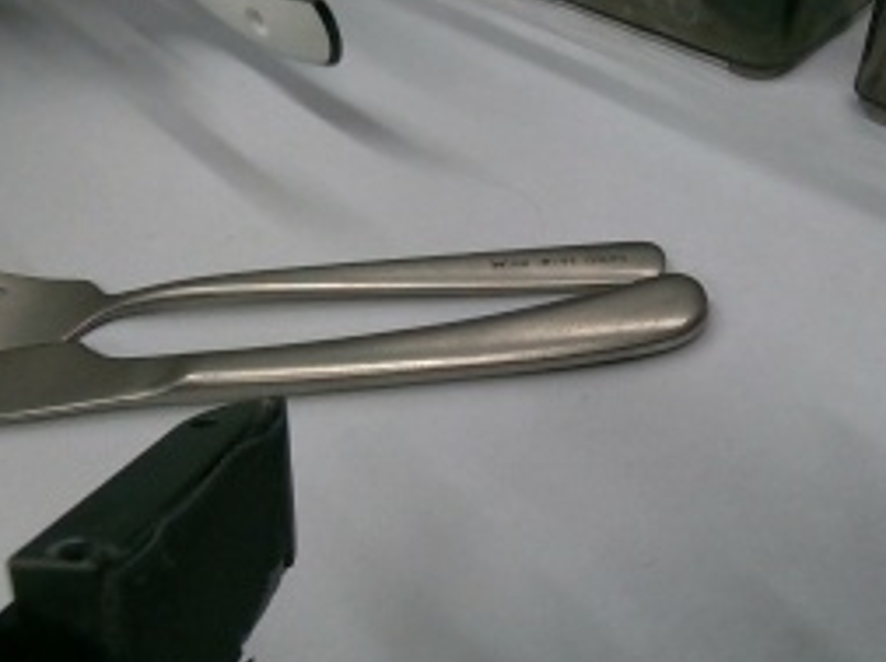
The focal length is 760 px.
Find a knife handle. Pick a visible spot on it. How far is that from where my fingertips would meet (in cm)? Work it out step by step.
Where the fingertips would meet: at (595, 419), depth ≈ 11.2 cm
Knife handle: at (635, 320), depth ≈ 15.4 cm
Ahead = object depth − fingertip depth = 15.4 − 11.2 = 4.2 cm
Right of the fingertips ≈ 1.1 cm
Down from the fingertips ≈ -1.8 cm
Total distance = √(ahead² + right² + down²) = √(4.2² + 1.1² + (-1.8)²) = 4.7 cm
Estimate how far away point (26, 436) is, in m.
0.156
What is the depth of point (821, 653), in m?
0.114
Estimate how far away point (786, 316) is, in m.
0.156
